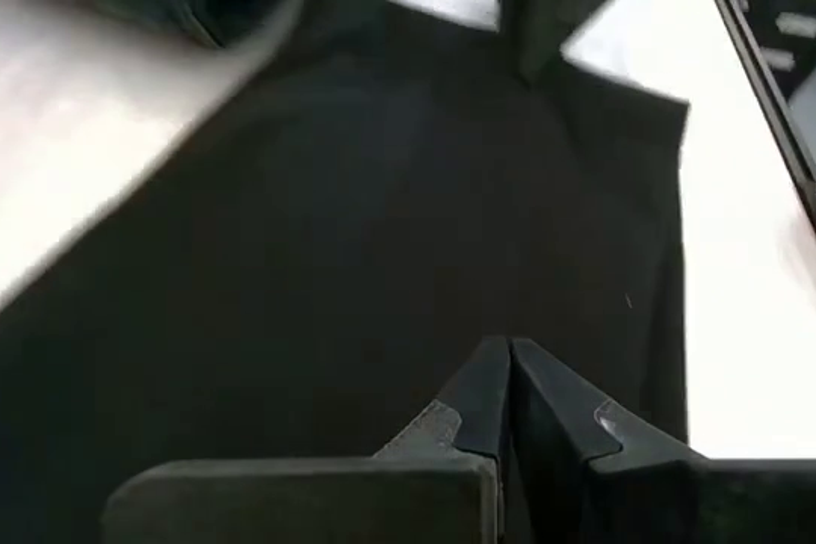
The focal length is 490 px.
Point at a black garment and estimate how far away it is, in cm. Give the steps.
Location: (413, 204)
Edge pixels: (7, 307), (677, 189)
Apparent size = √((677 - 7)² + (307 - 189)²) = 680 px
Physical size ≈ 31.8 cm
Distance = focal length × physical size / apparent size = 490 × 31.8 / 680 = 22.9 cm
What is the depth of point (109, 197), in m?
0.22
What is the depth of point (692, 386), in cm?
21.4
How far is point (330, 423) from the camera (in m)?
0.18
